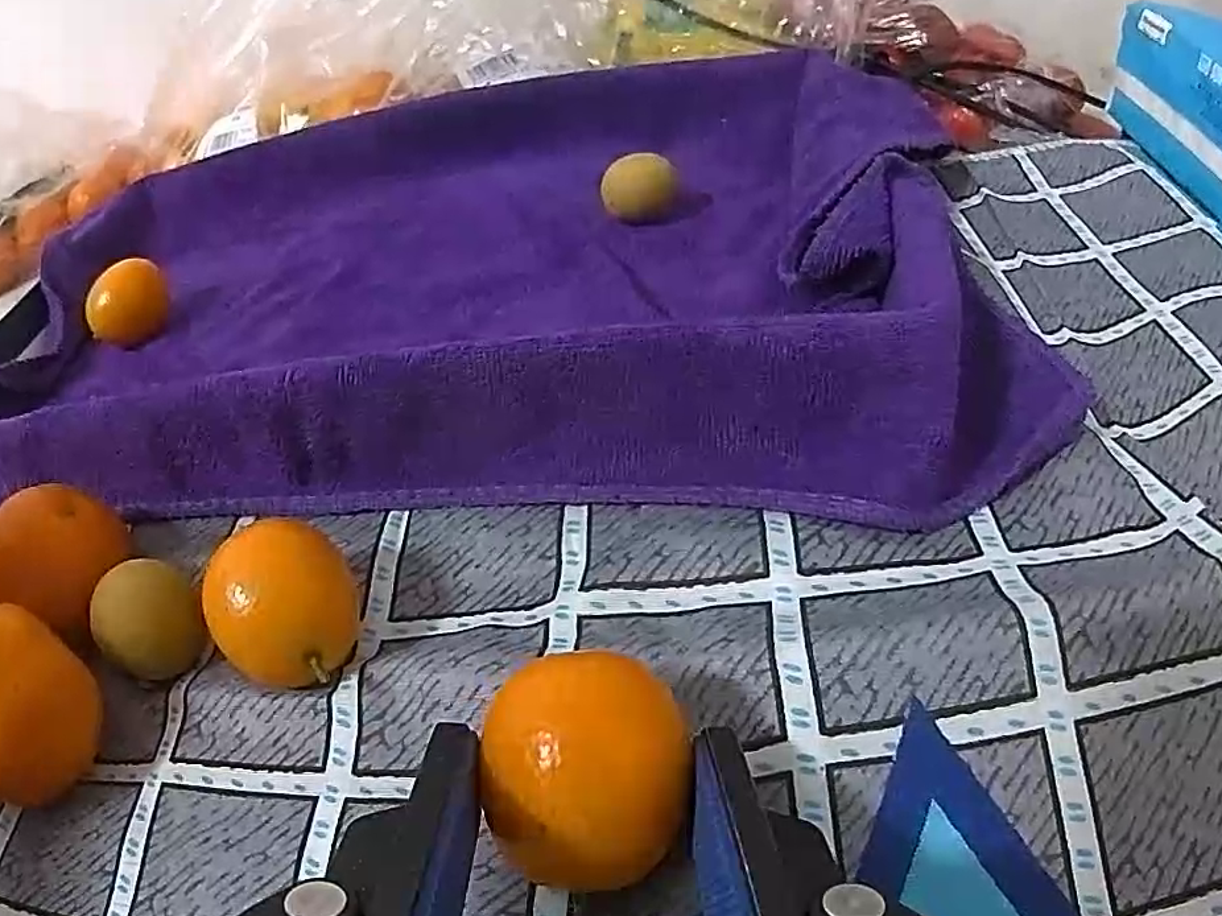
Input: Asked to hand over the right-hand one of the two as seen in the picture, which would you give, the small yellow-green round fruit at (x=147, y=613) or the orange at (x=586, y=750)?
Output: The orange.
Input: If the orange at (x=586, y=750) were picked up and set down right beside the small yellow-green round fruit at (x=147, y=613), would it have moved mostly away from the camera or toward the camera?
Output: Away from the camera.
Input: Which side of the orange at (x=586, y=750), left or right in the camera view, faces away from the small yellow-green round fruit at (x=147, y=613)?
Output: Right.
